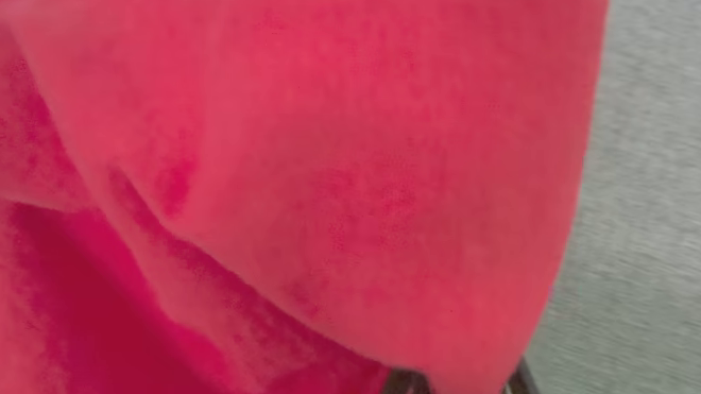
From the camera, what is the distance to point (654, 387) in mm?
142

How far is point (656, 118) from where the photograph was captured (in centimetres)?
16.4

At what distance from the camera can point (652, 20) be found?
175 millimetres

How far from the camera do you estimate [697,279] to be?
0.148 meters

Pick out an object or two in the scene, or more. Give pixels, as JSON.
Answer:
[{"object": "garment", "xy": [276, 176]}]

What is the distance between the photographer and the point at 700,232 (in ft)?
0.498

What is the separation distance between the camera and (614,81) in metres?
0.169

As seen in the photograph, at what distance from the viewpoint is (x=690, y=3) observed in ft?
0.574

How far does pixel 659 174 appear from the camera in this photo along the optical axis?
6.24 inches
